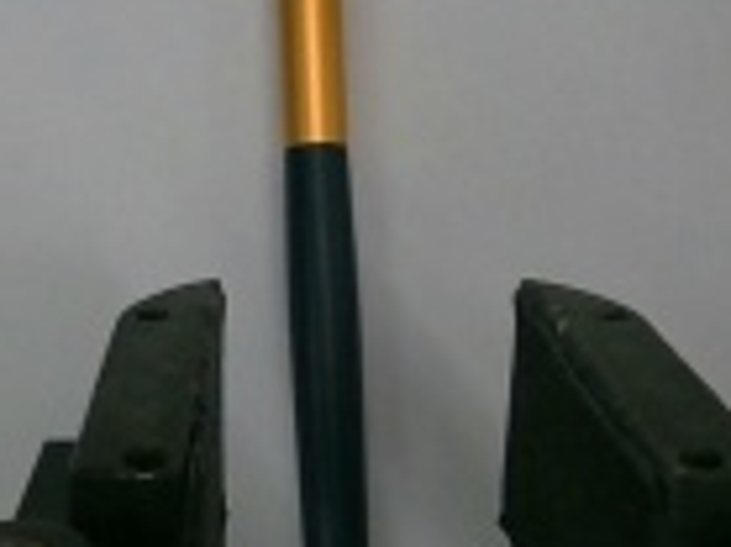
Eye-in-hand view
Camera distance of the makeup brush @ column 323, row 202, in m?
0.130 m.

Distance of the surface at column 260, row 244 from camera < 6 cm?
No.

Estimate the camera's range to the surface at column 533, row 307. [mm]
96 mm.

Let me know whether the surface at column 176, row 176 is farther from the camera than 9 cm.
Yes.

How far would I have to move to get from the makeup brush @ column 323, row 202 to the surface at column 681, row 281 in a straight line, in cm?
4.3 cm.

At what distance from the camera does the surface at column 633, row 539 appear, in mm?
76 mm.

